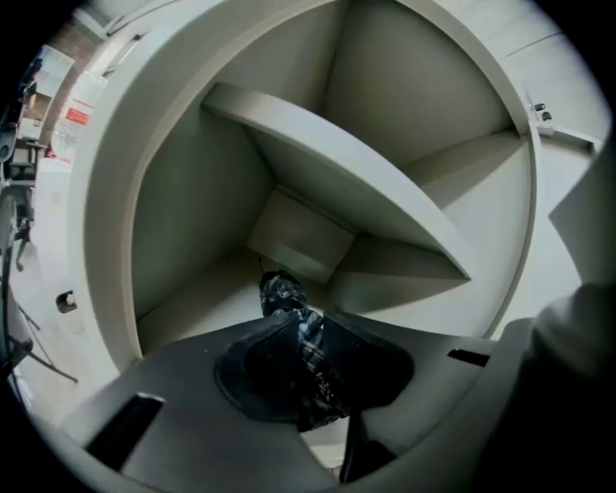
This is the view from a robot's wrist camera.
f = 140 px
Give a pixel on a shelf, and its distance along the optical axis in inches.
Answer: (337, 163), 2.9 inches
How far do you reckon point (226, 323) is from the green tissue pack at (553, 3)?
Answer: There isn't a green tissue pack in this view.
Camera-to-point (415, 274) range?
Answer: Around 7.5 inches.
